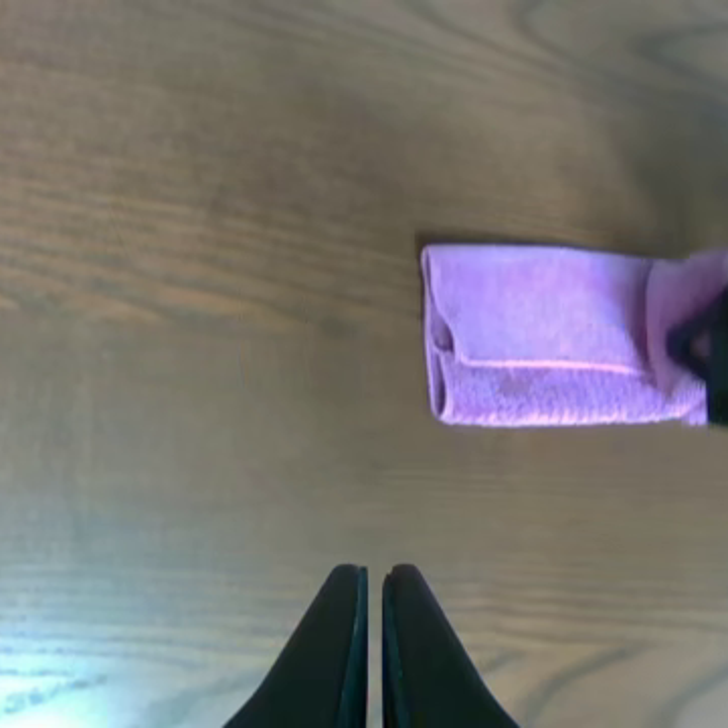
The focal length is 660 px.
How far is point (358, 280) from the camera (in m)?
0.40
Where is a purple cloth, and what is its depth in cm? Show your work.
Pixel: (549, 316)
Endpoints: (580, 251), (580, 423)
Apparent size = 423 - 251 = 172 px
True size ~ 11.0 cm
Depth = focal length * true size / apparent size = 660 * 11.0 / 172 = 42.2 cm
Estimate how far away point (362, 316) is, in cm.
39.3
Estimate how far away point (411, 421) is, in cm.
38.9
